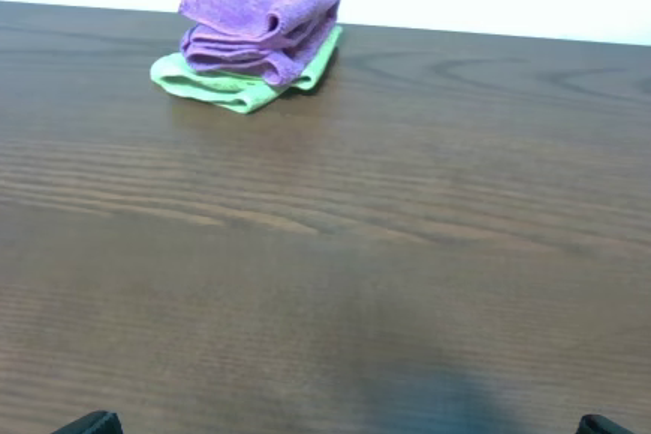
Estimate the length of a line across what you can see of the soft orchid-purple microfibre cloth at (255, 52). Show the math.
Physical size ≈ 12.5 cm
Edges: (188, 64), (323, 42)
Apparent size = sqrt((323 - 188)^2 + (64 - 42)^2) = 137 px
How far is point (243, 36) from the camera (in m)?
0.39
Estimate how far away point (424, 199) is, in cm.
34.9
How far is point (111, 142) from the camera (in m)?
0.38
